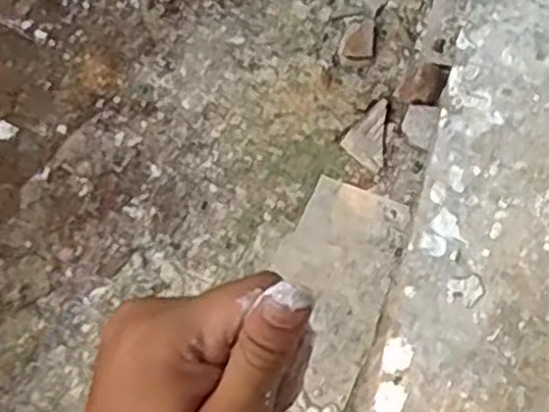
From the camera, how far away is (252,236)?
146.1 cm

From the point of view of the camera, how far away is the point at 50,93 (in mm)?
1712

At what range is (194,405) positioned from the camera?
0.24m

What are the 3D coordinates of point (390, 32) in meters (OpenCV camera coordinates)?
(0.239, -0.358, 1.473)

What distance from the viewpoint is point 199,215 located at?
1.54m

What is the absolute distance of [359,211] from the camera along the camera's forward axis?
139.8 cm

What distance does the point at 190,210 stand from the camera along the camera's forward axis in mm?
1544

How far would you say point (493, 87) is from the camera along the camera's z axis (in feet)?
2.27

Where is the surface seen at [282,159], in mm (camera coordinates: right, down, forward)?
(27, -93, 1492)

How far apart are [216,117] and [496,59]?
932 mm

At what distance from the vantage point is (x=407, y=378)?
649mm

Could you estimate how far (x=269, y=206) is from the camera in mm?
1460

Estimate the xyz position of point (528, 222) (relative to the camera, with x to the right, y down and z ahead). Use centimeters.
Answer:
(23.3, 1.8, 64.3)
